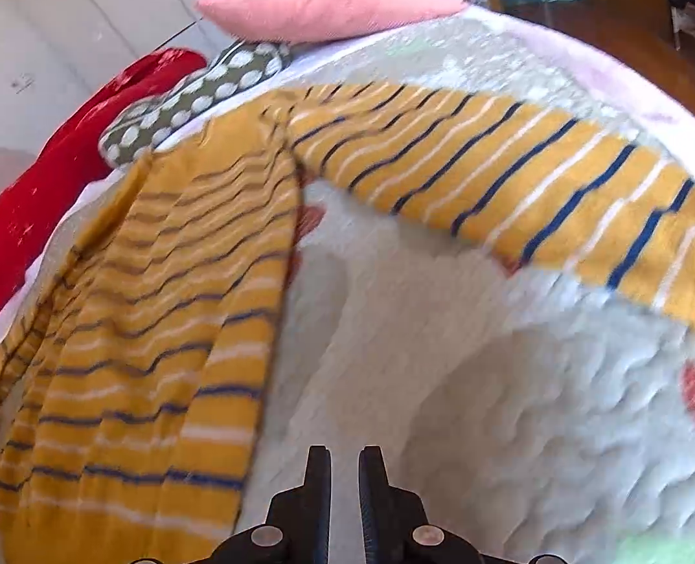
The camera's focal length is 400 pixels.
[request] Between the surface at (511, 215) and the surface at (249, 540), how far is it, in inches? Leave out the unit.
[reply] 7.2
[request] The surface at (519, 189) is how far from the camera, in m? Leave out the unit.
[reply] 0.195
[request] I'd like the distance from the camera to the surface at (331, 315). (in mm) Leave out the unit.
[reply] 205
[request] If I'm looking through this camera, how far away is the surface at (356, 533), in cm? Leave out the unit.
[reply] 12.4
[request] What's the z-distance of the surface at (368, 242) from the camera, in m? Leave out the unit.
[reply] 0.229
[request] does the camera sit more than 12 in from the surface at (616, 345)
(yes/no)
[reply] No
